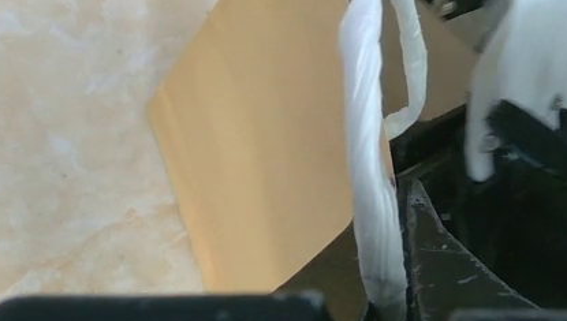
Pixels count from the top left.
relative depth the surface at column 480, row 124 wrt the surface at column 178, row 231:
-0.228 metres.
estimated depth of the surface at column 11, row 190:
0.359 metres.
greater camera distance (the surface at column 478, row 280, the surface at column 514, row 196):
The surface at column 514, row 196.
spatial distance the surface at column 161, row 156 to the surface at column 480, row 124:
0.262 metres.
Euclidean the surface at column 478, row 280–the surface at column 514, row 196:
0.086 metres.
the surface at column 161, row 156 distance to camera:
0.385 metres.
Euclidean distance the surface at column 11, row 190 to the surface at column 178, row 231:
0.092 metres.
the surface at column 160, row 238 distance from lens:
0.379 metres.
